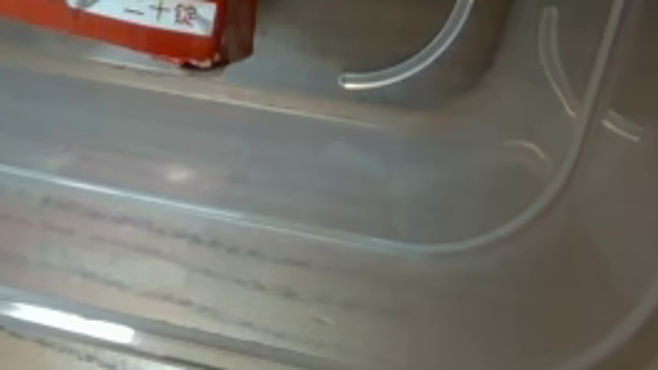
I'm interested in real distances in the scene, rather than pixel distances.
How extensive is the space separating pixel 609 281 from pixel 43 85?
133 millimetres

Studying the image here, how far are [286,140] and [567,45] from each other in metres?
0.060

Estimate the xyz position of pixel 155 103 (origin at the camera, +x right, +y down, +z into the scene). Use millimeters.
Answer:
(-40, -19, 181)

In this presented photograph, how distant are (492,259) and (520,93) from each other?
0.121ft

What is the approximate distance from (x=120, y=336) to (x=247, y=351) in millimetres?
32

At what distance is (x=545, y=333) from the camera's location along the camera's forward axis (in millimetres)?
190

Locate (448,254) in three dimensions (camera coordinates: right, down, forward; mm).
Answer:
(25, 15, 187)

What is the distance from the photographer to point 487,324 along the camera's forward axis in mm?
190

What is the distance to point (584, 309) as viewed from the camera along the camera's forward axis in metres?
0.188

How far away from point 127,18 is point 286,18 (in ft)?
0.145

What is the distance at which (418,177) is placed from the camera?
182 millimetres

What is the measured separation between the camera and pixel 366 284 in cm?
19.0

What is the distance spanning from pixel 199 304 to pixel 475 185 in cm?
6.9

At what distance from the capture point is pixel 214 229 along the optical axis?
0.189m

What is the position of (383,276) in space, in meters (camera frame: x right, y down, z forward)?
(0.012, 0.021, 0.189)

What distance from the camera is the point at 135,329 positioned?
19.7 centimetres

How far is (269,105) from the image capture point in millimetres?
179

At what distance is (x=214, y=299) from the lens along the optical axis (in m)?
0.193
